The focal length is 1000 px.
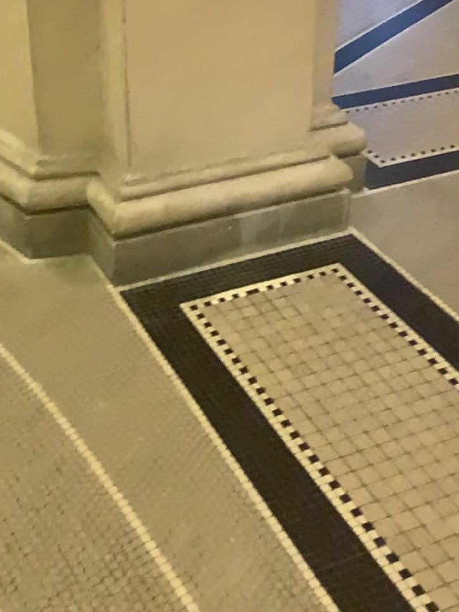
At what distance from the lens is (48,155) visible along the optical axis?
2657 mm

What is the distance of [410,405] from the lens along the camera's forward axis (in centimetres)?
223

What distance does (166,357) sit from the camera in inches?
92.7

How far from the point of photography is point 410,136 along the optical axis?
3.42 m

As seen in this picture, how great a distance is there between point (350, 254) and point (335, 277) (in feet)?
0.43

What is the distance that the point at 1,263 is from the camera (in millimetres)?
2686

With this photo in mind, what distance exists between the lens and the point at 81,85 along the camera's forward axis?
8.49 ft

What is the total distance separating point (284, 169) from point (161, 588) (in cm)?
130

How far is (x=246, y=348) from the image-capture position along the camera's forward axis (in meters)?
2.40

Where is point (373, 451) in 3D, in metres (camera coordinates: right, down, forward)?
(0.30, 0.30, 2.10)

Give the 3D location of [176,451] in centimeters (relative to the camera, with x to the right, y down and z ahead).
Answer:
(-11, 30, 209)

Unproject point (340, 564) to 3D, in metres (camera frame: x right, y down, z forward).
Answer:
(0.20, 0.47, 1.85)

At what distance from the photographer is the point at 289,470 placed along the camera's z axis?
2047mm

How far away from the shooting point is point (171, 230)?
2.64 m
